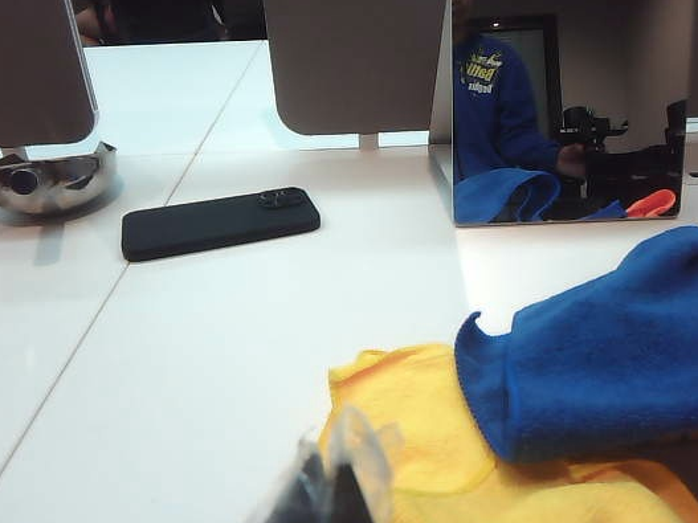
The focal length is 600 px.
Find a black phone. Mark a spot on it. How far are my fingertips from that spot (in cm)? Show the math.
Where the fingertips would meet: pixel (325, 480), depth ≈ 9.5 cm
Black phone: pixel (171, 231), depth ≈ 50.5 cm
Ahead = object depth - fingertip depth = 50.5 - 9.5 = 41.0 cm
Right of the fingertips ≈ -16.9 cm
Down from the fingertips ≈ -4.5 cm
Straight-line distance = √(ahead² + right² + down²) = √(41.0² + (-16.9)² + (-4.5)²) = 44.6 cm
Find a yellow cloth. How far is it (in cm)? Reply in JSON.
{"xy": [462, 502], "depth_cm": 23.4}
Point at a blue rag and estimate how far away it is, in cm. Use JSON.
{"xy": [674, 343], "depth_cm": 26.9}
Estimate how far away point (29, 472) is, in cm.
29.8
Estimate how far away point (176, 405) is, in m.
0.34
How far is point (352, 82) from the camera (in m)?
0.66
